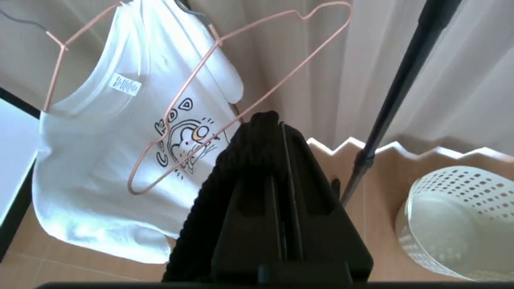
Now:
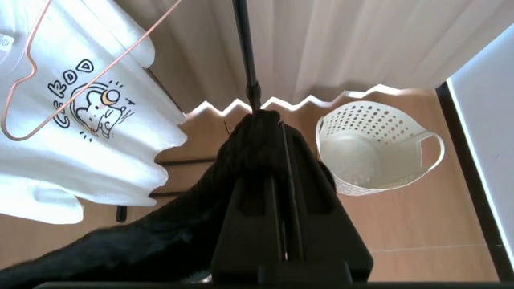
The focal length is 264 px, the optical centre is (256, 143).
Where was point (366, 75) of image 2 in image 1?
[472, 135]
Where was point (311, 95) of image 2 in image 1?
[396, 142]
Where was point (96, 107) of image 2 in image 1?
[186, 142]
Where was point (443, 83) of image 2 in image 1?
out of view
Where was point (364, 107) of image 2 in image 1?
[468, 174]
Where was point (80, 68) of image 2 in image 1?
[182, 107]
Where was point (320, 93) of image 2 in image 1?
[407, 143]
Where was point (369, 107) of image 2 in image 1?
[474, 174]
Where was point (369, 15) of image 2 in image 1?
[500, 72]
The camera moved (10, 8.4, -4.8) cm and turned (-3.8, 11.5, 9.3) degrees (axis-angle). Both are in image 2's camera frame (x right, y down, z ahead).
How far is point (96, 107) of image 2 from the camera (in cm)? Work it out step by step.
Match in image 1: (186, 142)
Lens distortion: small
Corrected for the turn = (186, 142) rotated by (3.8, -11.5, -9.3) degrees = (125, 140)
Shift in y = 140 - 107 = 33 px
Pixels from centre = 140 - 143 = -3 px
Depth = (focal length * move down - pixels from centre * move ahead) / shift = (264 * 8.4 - (-3) * (-4.8)) / 33 = (2217.6 - 14.4) / 33 = 2203.2 / 33 = 66.8 cm
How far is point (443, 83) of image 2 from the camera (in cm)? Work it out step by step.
Match in image 1: out of view, so can't triangulate
Depth ≈ 134.8 cm
